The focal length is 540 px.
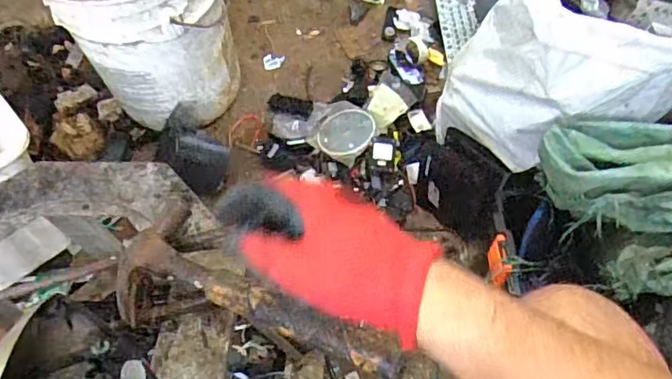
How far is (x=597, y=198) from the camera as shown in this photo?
1.991ft

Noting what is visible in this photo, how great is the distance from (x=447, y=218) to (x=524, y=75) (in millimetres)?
317

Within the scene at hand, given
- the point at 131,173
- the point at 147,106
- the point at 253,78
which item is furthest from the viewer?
the point at 253,78

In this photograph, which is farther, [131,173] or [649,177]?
[131,173]

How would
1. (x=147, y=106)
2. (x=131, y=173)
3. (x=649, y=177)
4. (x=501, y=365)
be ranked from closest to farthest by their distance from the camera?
(x=501, y=365)
(x=649, y=177)
(x=131, y=173)
(x=147, y=106)

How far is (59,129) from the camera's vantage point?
1.061 m

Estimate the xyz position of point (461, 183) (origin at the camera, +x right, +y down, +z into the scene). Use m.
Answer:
(0.209, -0.010, 0.906)

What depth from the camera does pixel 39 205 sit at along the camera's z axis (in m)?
0.631

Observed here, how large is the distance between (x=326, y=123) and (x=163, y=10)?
385 millimetres

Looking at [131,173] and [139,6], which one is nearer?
[131,173]

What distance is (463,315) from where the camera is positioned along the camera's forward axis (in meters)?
0.300

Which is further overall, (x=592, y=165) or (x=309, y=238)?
(x=592, y=165)

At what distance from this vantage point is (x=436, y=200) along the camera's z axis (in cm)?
94.2

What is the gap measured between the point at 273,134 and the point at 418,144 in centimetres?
29.8

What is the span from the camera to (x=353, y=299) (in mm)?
310

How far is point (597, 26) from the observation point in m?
0.589

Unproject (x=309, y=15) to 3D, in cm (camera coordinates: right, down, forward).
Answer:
(-6.2, -41.6, 130.4)

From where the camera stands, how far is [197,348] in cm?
51.9

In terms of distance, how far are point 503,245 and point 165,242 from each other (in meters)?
0.420

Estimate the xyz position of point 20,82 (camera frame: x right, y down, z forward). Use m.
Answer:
(-0.689, -0.234, 1.189)

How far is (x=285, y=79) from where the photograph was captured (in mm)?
1177

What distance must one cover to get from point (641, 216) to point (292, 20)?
3.022 feet

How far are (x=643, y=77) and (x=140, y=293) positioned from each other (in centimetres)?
61.0
